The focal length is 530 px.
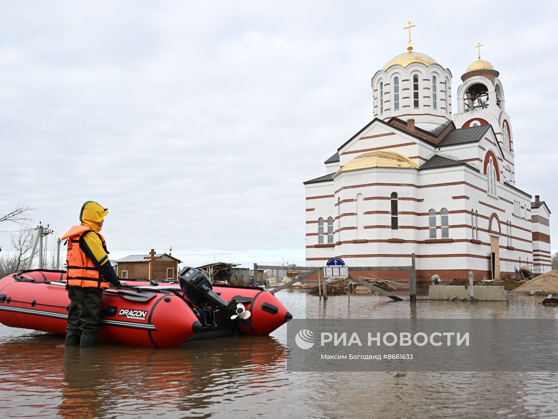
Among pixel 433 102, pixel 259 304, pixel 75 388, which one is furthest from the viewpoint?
pixel 433 102

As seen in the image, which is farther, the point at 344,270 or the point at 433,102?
the point at 433,102

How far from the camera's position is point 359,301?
21.1 metres

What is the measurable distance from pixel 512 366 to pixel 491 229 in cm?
2945

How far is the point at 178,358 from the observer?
7874 mm

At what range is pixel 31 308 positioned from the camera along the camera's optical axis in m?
10.2

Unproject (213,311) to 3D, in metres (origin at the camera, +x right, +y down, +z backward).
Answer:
(-1.19, 1.85, -9.73)

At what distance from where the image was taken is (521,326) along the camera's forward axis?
37.7 ft

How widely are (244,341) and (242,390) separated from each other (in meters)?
4.16

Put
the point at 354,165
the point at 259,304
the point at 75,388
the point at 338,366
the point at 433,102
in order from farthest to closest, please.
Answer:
the point at 433,102
the point at 354,165
the point at 259,304
the point at 338,366
the point at 75,388

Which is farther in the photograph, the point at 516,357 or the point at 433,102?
the point at 433,102

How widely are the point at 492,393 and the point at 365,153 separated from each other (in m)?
29.5

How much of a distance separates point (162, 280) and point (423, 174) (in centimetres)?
2253

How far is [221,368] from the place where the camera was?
7.02m

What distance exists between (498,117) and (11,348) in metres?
42.0

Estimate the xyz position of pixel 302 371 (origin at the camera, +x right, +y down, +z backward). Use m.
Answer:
(0.30, 2.05, -6.73)

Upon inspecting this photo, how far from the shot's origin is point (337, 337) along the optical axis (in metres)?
9.88

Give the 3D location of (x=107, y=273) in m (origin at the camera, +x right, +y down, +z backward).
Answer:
(-2.89, 1.08, -9.06)

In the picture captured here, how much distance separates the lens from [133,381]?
6146 mm

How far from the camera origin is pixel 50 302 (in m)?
10.0

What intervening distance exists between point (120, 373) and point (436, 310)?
11.6 meters

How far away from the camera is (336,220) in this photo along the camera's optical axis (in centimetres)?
3401
